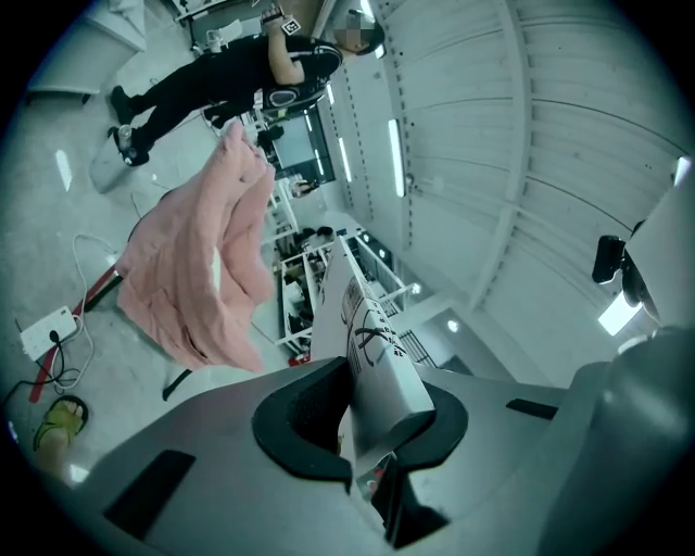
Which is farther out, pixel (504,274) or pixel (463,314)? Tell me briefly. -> For pixel (504,274) versus pixel (463,314), the deeper object is pixel (463,314).
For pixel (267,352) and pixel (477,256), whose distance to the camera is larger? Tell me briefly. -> Between pixel (267,352) and pixel (477,256), the more distant from the lens is pixel (477,256).
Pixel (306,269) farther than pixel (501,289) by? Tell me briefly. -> Pixel (306,269) is more remote from the camera than pixel (501,289) by 1.2 m.
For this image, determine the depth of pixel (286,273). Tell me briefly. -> From the lens, pixel (286,273) is about 2.9 m away.
